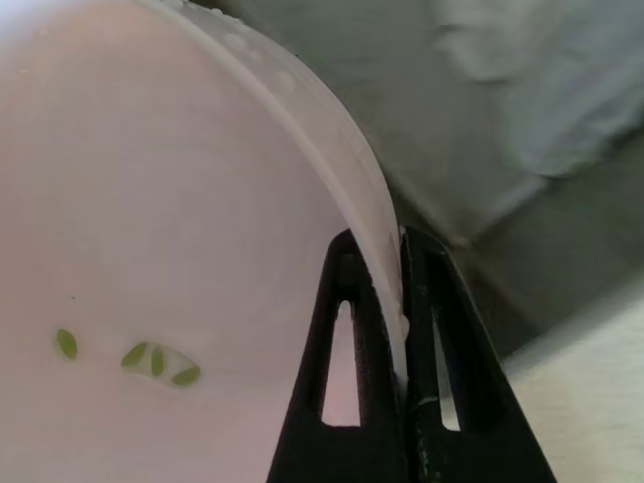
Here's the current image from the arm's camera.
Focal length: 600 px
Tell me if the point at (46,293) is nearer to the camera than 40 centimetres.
yes
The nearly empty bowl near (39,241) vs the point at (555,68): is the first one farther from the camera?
no
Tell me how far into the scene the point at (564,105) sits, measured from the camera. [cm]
roughly 43.9 centimetres
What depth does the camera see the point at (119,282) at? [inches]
roughly 8.1 inches
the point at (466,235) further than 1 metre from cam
no
